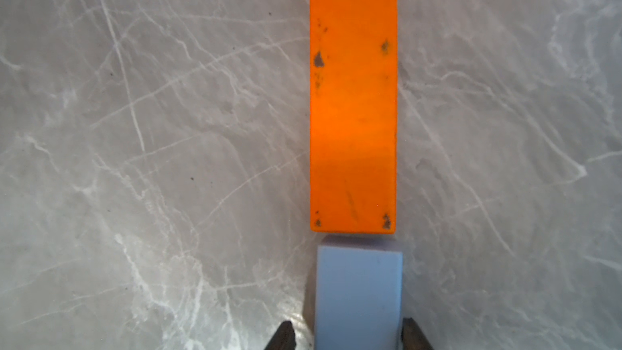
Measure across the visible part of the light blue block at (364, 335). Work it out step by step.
Real span ≈ 2.8 cm
Edge pixels: (315, 334), (399, 337)
Span in pixels = √((399 - 315)² + (337 - 334)²) = 84 px
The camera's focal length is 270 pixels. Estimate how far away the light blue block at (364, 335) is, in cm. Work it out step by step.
Distance from the camera = focal length · real span / span in pixels = 270 · 2.8 / 84 = 9.0 cm
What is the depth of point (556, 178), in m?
0.097
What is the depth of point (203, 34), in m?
0.107
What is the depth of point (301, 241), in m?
0.106
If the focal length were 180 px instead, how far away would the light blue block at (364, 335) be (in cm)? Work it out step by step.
Distance from the camera = focal length · real span / span in pixels = 180 · 2.8 / 84 = 6.0 cm
